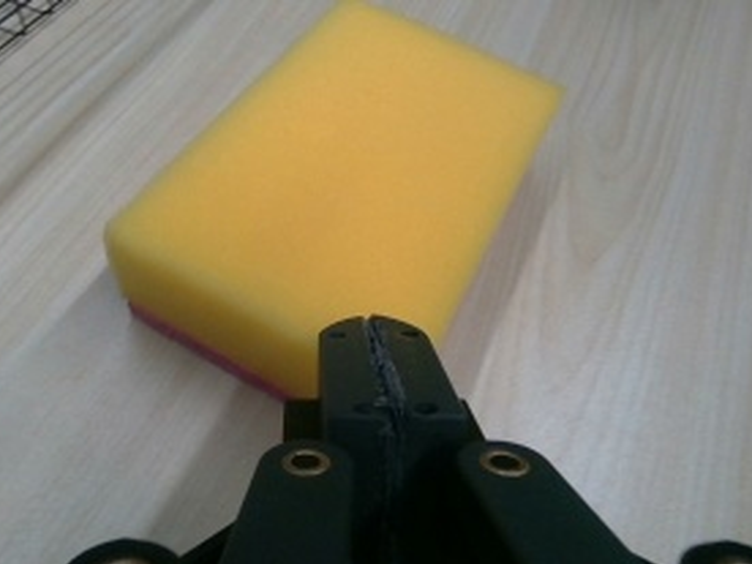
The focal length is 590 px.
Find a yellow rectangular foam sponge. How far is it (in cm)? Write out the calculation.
Position in the image: (317, 216)
Endpoints: (205, 134), (476, 268)
Size in pixels = √((476 - 205)² + (268 - 134)²) = 302 px
Physical size ≈ 6.8 cm
Distance from the camera = focal length · physical size / size in pixels = 590 · 6.8 / 302 = 13.3 cm
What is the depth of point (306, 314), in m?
0.12
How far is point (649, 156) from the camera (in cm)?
19.4
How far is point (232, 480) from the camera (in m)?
0.13
